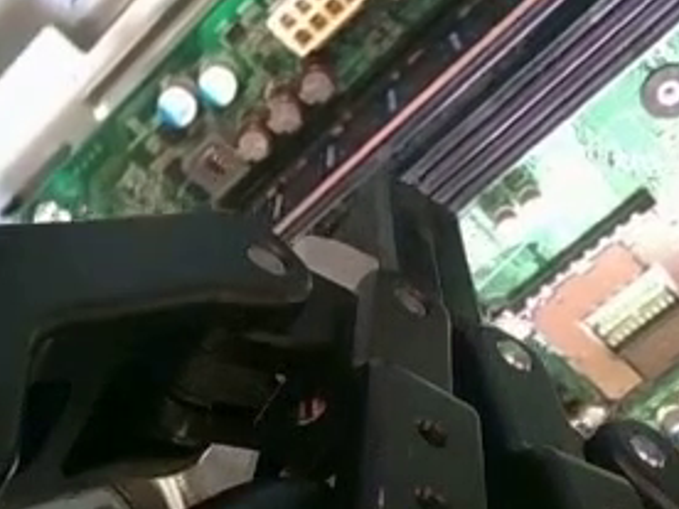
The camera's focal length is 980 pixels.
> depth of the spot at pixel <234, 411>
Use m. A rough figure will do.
0.11
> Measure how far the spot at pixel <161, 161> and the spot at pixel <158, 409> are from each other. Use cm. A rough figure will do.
12
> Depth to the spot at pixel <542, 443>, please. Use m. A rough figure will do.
0.10
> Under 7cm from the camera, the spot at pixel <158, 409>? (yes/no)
no
